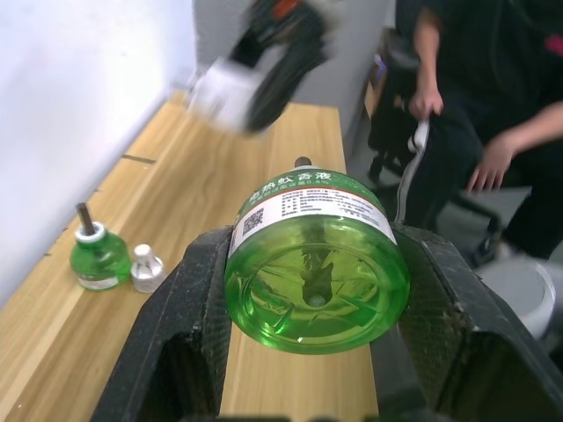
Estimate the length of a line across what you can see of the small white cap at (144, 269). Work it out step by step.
Actual size: about 2.7 cm
Edges: (130, 273), (163, 264)
Size in pixels = sqrt((163 - 130)^2 + (273 - 264)^2) = 34 px
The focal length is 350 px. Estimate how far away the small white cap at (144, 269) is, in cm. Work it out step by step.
Depth = focal length * actual size / size in pixels = 350 * 2.7 / 34 = 27.8 cm
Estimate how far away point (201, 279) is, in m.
0.069
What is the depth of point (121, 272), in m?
0.293
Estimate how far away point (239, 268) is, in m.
0.076
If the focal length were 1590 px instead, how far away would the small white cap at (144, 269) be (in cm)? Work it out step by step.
Depth = focal length * actual size / size in pixels = 1590 * 2.7 / 34 = 126.3 cm
